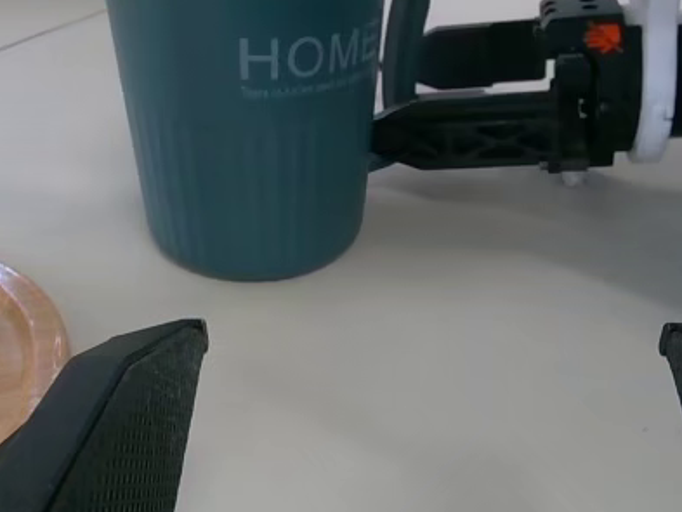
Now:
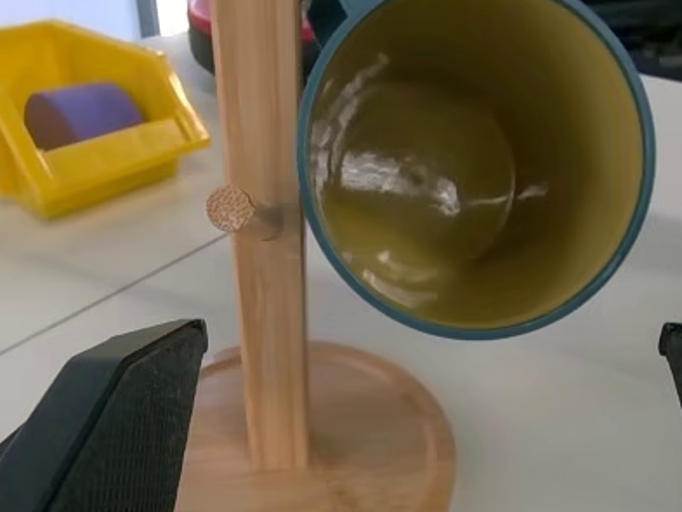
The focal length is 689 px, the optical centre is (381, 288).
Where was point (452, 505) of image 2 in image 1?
hidden
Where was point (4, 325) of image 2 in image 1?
out of view
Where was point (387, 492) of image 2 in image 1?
out of view
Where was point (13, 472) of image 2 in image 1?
on the gripper
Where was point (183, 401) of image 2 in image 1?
on the gripper
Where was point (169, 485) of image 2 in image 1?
on the gripper
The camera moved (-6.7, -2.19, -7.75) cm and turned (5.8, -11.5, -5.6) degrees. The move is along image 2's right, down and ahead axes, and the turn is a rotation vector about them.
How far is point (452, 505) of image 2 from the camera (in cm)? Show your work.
Match in image 1: hidden, so can't triangulate
Estimated depth ≈ 25.3 cm
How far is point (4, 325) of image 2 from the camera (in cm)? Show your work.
Match in image 1: out of view, so can't triangulate
Estimated depth ≈ 32.4 cm
